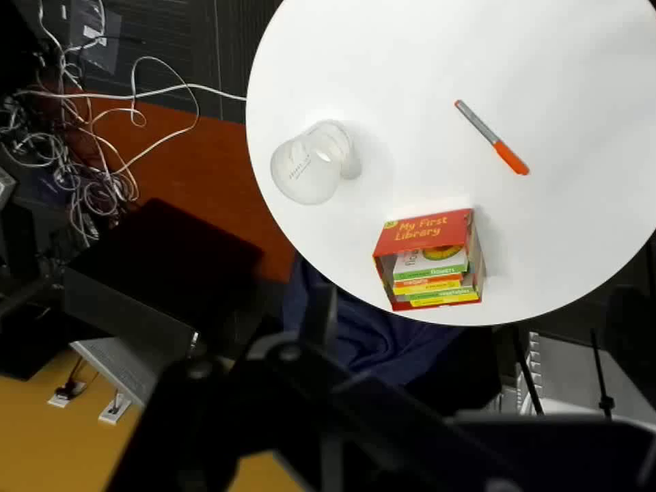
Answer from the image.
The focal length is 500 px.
What distance separates the point at <404, 322> from the camera, in feet? Leave out the unit. 3.4
Is the point at <282, 34> farther from the camera than the point at <61, 143>? Write 1 for yes and 0 for no. 0
Along the viewing direction, how far away is the marker at <493, 137>, in feet? Leave out the unit. 2.1
How much is the distance from the point at <404, 322> to the marker at <493, 137>, in feet? Leave out the unit. 1.6
